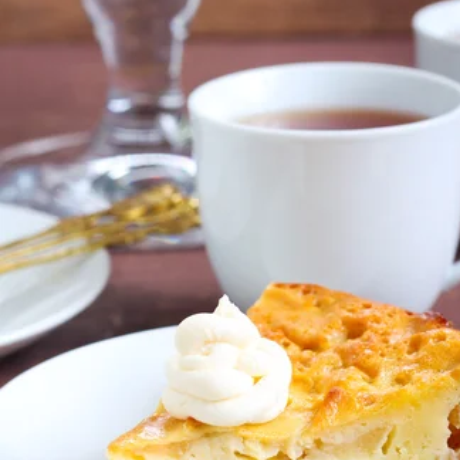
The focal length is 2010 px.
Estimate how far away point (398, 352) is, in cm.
52.9
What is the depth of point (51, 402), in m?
0.542
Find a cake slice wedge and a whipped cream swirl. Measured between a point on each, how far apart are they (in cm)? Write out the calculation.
Cake slice wedge: pixel (325, 423), depth ≈ 50.2 cm
Whipped cream swirl: pixel (226, 371), depth ≈ 50.1 cm
Difference across the image ≈ 2.8 cm
Depth difference = 50.2 - 50.1 = 0.1 cm
Straight-line distance = √(difference across the image² + depth difference²) = √(2.8² + 0.1²) = 2.8 cm
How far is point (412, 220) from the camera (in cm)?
60.4
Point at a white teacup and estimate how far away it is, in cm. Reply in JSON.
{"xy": [345, 182], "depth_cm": 59.4}
